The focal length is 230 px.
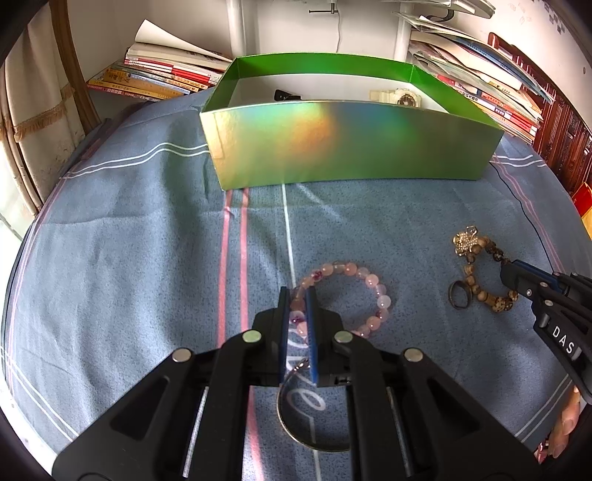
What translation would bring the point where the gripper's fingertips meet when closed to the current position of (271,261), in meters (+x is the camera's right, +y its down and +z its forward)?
(-0.016, -0.018, 0.013)

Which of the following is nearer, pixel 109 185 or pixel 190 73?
pixel 109 185

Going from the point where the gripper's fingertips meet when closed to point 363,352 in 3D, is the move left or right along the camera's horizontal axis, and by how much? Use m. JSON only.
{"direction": "right", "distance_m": 0.023}

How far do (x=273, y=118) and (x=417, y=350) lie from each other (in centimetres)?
14.4

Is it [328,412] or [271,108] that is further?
[271,108]

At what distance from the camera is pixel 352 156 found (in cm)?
16.4

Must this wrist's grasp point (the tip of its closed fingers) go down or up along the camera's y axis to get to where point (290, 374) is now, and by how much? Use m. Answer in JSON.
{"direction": "down", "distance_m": 0.038}

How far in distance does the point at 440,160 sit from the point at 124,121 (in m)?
0.515

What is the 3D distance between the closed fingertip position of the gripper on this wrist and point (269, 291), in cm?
1.6

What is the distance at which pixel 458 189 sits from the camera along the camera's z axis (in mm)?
184

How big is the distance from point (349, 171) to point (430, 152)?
0.076 metres

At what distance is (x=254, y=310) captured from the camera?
0.125 meters

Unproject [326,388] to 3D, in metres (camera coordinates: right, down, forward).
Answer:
(0.016, 0.080, 0.099)

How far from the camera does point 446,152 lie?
0.161 meters

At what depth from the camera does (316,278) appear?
0.137 m

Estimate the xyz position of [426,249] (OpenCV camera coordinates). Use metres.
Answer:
(0.095, 0.011, 0.147)

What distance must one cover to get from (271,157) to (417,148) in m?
0.119

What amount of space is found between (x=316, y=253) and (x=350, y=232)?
0.030 metres

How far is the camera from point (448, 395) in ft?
0.143

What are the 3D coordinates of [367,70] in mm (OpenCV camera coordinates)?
(106, -243, 261)

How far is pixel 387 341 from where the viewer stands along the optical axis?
11.3cm

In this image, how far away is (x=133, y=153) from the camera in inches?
9.10

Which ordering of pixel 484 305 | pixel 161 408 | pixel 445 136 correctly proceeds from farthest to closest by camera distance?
pixel 445 136
pixel 484 305
pixel 161 408

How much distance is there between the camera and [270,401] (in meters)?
0.095

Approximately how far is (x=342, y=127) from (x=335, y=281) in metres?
0.102

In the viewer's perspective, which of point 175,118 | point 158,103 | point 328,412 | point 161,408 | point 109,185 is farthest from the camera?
point 158,103

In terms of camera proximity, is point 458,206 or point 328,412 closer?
point 328,412
